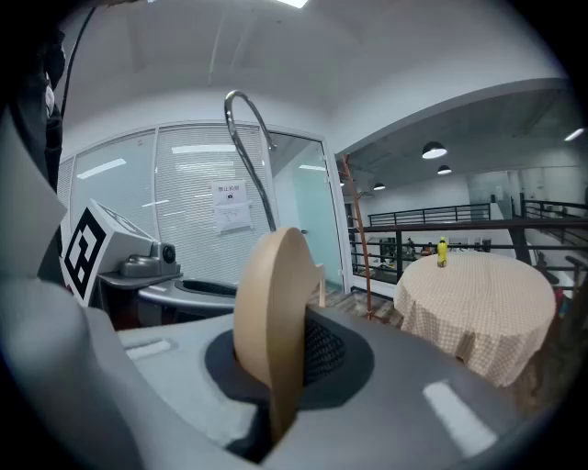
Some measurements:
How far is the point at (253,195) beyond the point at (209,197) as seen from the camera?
Approx. 21 centimeters.
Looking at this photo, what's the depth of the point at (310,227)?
Approx. 253 centimeters.
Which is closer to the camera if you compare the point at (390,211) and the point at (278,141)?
The point at (278,141).
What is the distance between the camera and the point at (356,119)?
Approx. 152 centimeters.
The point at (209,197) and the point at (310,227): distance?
Approx. 178 centimeters.
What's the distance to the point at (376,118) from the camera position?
Approx. 130 centimeters.
